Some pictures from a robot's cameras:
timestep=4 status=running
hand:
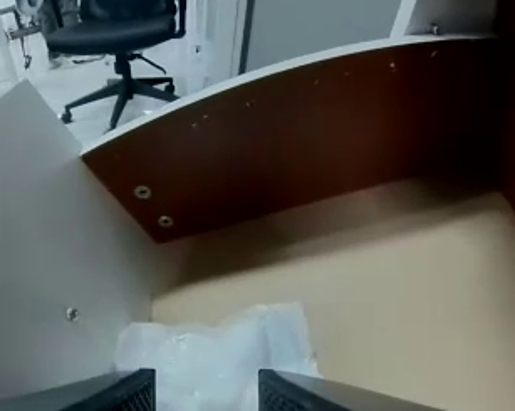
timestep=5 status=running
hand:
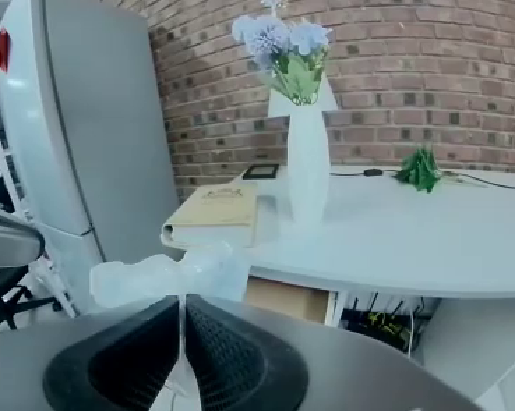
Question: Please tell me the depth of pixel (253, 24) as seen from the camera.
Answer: 252 millimeters

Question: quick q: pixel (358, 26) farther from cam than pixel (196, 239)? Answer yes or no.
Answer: yes

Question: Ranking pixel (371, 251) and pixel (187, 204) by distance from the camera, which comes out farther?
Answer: pixel (187, 204)

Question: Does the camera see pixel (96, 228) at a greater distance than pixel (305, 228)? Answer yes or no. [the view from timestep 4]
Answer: no

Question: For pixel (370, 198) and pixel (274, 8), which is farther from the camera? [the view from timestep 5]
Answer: pixel (370, 198)

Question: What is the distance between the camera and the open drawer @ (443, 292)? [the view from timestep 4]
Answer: 133 millimeters

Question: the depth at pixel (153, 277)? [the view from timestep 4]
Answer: 177 millimeters

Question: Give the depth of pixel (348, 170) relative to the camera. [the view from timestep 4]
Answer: 180 millimeters

